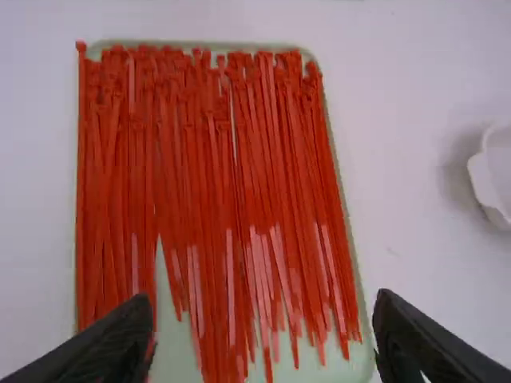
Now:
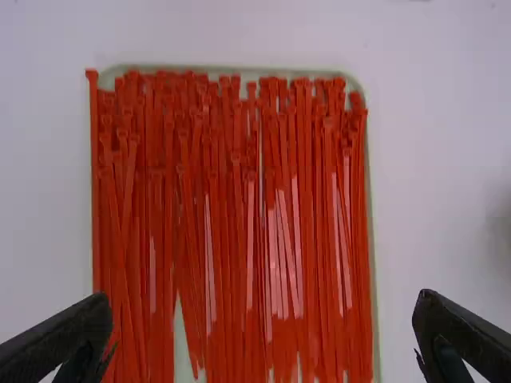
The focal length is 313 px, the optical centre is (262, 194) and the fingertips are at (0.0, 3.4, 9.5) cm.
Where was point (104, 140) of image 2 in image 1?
[91, 96]
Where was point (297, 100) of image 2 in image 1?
[260, 68]
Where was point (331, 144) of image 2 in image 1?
[293, 100]
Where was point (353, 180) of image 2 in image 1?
[316, 126]
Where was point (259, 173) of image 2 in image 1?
[232, 125]
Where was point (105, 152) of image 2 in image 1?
[92, 105]
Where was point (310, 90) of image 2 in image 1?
[271, 59]
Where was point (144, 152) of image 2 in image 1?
[126, 108]
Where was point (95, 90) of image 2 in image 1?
[83, 58]
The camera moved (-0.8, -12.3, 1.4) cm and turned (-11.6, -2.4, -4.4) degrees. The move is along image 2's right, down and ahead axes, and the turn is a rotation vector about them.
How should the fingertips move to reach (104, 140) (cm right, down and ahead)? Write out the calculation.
Same point in image 1: (91, 96)
Lens distortion: small
Without the rotation = (91, 96) rotated by (11.6, 2.4, 4.4) degrees = (104, 10)
Shift in y = 10 − 140 = -130 px
Pixels from centre = 10 − 194 = -184 px
Depth = (focal length × move down − pixels from centre × move ahead) ÷ shift = (313 × (-12.3) − (-184) × 1.4) ÷ (-130) = (-3849.9 − (-257.6)) ÷ (-130) = -3592.3 ÷ (-130) = 27.6 cm
Right of the camera = (x − centre x) × depth ÷ focal length = (104 − 262) × 27.6 ÷ 313 = -13.9 cm
Down from the camera = (y − centre y) × depth ÷ focal length = (140 − 194) × 27.6 ÷ 313 = -4.8 cm
From the fingertips = (right, down, depth) − fingertips = (-13.9, -4.8, 27.6) − (0.0, 3.4, 9.5) = (-13.9, -8.2, 18.1) cm
Would the fingertips close on that exact spot? no
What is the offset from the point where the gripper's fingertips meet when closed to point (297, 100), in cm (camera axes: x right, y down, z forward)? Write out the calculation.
Same point in image 1: (260, 68)
Lens distortion: small
Without the rotation = (260, 68) rotated by (11.6, 2.4, 4.4) degrees = (287, -13)
Shift in y = -13 − 100 = -113 px
Pixels from centre = -13 − 194 = -207 px
Depth = (focal length × move down − pixels from centre × move ahead) ÷ shift = (313 × (-12.3) − (-207) × 1.4) ÷ (-113) = (-3849.9 − (-289.8)) ÷ (-113) = -3560.1 ÷ (-113) = 31.5 cm
Right of the camera = (x − centre x) × depth ÷ focal length = (297 − 262) × 31.5 ÷ 313 = 3.5 cm
Down from the camera = (y − centre y) × depth ÷ focal length = (100 − 194) × 31.5 ÷ 313 = -9.5 cm
From the fingertips = (right, down, depth) − fingertips = (3.5, -9.5, 31.5) − (0.0, 3.4, 9.5) = (3.5, -12.9, 22.0) cm
Would the fingertips close on that exact spot? no
